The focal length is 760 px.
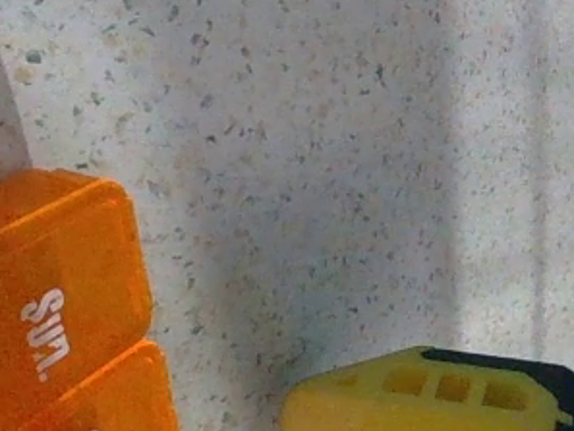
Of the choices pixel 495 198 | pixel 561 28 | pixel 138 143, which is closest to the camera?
pixel 138 143

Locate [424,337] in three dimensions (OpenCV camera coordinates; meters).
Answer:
(0.047, 0.041, 0.262)

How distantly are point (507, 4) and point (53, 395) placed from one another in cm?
21.5

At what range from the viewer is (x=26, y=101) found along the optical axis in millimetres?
122

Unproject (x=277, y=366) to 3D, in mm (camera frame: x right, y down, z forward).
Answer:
(-3, 38, 196)

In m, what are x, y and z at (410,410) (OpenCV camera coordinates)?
(0.028, 0.045, 0.178)

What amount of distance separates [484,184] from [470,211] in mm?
13

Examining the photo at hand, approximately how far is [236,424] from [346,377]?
29 millimetres

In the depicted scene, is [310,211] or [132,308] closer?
[132,308]

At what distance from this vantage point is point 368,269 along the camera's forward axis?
22.3 centimetres

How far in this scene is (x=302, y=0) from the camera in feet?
0.57

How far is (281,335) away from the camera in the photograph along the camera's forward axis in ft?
0.64

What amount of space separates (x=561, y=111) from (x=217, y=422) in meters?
0.22

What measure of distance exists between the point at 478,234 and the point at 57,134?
0.19 m

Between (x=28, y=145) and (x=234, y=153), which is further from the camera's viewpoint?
(x=234, y=153)

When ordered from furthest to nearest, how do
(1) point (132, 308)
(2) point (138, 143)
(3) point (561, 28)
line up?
(3) point (561, 28), (2) point (138, 143), (1) point (132, 308)

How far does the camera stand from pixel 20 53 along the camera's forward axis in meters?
0.12

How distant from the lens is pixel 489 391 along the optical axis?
18.2 centimetres

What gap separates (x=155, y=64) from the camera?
0.467 ft

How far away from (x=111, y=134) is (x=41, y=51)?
0.070 ft

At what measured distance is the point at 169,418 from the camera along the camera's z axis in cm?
13.4

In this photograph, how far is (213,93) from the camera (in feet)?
0.51

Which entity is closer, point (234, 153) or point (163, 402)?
point (163, 402)
